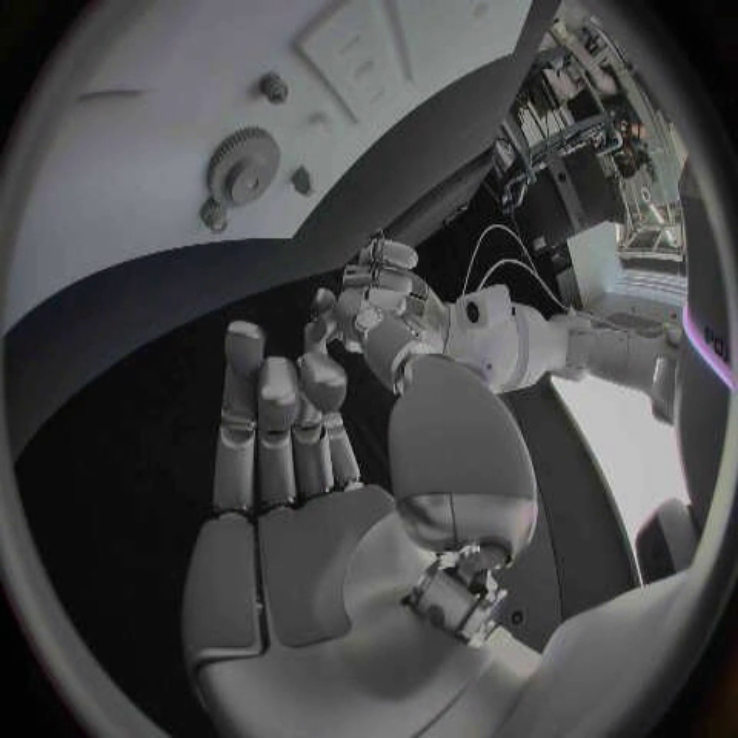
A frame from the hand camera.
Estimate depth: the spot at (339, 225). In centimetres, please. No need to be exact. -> about 39 cm
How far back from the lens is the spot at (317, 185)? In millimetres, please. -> about 218 mm
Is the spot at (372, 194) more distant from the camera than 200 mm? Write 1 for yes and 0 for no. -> 1
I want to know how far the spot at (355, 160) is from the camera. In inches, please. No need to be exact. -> about 9 in
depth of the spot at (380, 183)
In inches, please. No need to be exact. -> about 13 in
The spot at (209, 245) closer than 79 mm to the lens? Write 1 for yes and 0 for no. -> 0
